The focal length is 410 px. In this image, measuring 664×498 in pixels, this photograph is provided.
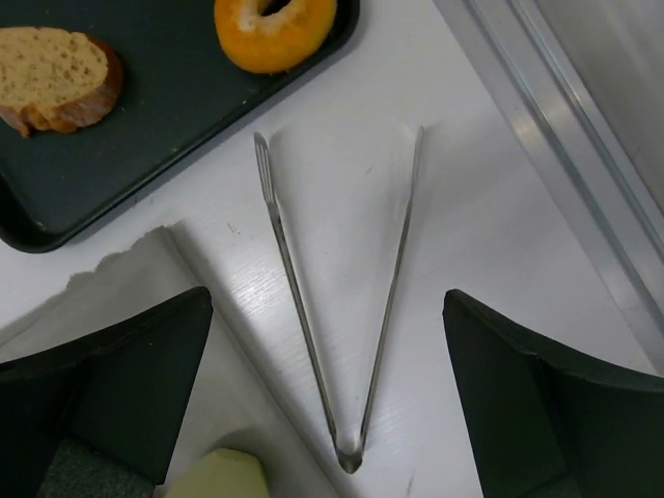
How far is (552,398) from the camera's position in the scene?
72mm

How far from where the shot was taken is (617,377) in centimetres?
7.2

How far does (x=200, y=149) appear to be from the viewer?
335mm

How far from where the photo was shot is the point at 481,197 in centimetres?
32.5

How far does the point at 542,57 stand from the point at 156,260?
1.139ft

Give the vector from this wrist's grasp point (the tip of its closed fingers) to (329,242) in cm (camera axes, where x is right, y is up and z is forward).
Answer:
(-0.4, 2.2, 18.3)

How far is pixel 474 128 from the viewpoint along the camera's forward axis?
1.059 ft

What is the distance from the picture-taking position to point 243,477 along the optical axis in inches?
11.81

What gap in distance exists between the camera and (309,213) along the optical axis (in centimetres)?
33.2

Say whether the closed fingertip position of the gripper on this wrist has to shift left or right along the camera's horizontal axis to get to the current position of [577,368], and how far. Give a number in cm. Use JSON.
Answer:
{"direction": "right", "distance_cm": 5.1}

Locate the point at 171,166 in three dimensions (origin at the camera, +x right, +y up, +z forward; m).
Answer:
(-0.133, 0.062, 0.318)

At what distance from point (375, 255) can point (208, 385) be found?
170 mm

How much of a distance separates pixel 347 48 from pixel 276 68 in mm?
63

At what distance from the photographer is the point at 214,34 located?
0.330 metres

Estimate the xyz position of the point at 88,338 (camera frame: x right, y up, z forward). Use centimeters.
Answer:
(-6.0, -2.2, 9.6)

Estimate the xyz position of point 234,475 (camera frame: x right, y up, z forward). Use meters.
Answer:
(-0.078, -0.169, 0.297)

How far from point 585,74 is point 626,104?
0.130ft

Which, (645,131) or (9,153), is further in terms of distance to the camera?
(9,153)

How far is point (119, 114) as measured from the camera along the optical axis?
33.6cm

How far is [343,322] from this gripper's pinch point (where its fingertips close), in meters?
0.190

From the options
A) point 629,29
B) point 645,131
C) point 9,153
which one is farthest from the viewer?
point 9,153

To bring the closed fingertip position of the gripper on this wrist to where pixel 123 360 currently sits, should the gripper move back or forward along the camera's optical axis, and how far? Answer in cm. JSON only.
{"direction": "back", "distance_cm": 5.7}

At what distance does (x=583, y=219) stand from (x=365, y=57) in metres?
0.220

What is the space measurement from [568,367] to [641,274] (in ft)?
1.061

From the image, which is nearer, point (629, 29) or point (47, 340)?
point (629, 29)

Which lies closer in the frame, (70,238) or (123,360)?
(123,360)

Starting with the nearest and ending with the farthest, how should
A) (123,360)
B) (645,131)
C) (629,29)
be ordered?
(123,360), (629,29), (645,131)
